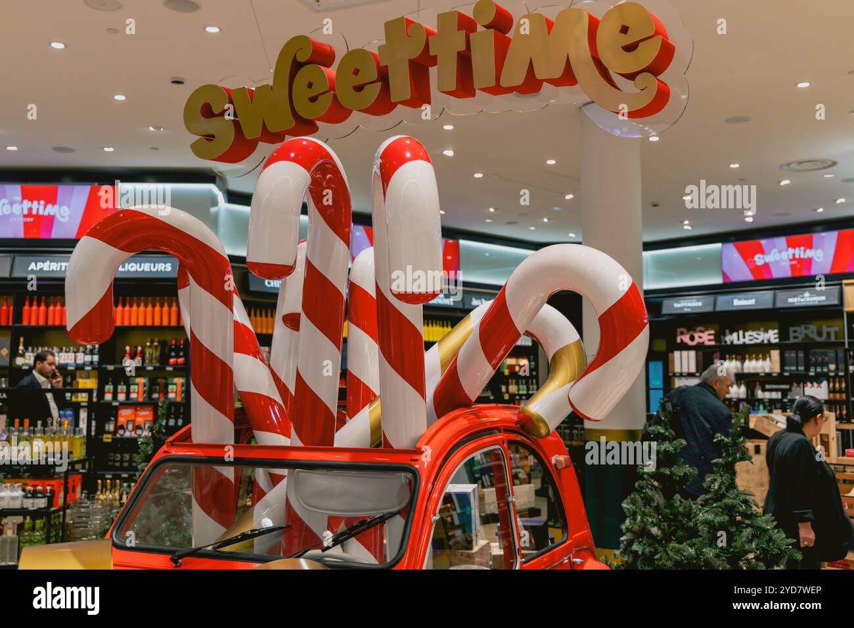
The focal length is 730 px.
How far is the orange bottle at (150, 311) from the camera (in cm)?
811.7
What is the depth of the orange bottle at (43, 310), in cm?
810.9
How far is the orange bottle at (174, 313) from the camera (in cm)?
813.3
